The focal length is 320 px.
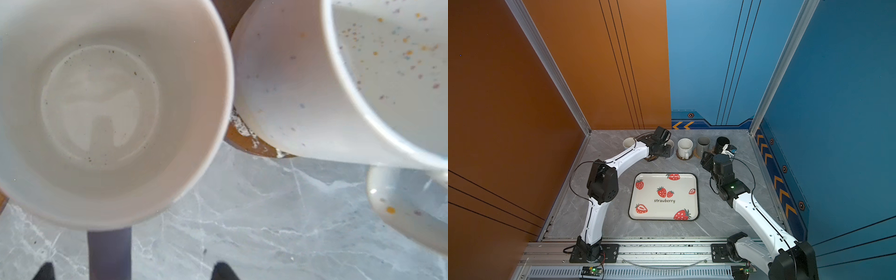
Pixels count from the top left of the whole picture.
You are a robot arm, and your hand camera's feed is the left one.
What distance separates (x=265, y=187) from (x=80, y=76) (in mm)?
130

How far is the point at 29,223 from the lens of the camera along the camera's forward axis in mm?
163

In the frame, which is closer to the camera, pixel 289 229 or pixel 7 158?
pixel 7 158

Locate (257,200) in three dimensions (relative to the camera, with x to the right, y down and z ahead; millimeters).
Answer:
(17, 34, 213)

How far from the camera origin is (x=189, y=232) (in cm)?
19.7

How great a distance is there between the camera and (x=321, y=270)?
0.746ft

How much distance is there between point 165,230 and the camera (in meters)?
0.192

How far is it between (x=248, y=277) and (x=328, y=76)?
0.140 m

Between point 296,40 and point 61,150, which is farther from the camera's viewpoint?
point 61,150

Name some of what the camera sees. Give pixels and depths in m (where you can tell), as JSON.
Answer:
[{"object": "lavender cup", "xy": [94, 79], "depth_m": 0.170}, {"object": "lavender handle", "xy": [110, 265]}]

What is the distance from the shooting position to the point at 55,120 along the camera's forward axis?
16.1cm

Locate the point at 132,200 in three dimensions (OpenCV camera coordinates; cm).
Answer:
(-3.0, 1.8, 10.3)

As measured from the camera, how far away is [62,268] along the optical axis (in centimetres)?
17.0

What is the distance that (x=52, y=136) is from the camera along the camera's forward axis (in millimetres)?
160

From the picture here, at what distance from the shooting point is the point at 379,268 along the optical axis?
0.242 metres

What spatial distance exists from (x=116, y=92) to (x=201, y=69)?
7.6 cm

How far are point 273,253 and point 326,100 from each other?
12.6 cm

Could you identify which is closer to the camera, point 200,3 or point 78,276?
point 200,3
